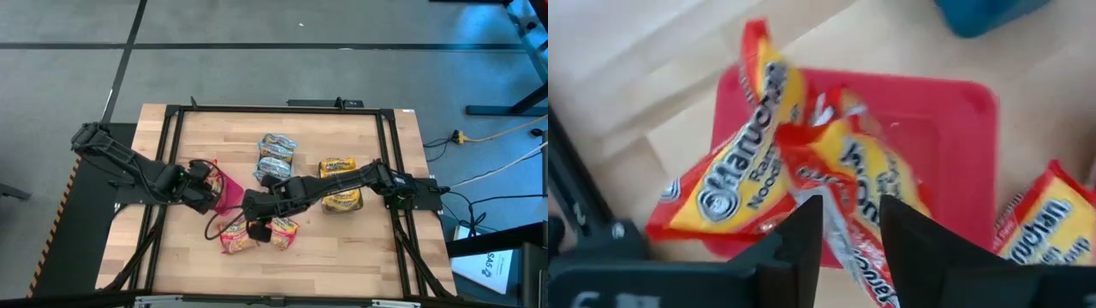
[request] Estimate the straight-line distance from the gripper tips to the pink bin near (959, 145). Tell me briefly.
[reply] The gap is 0.150 metres.
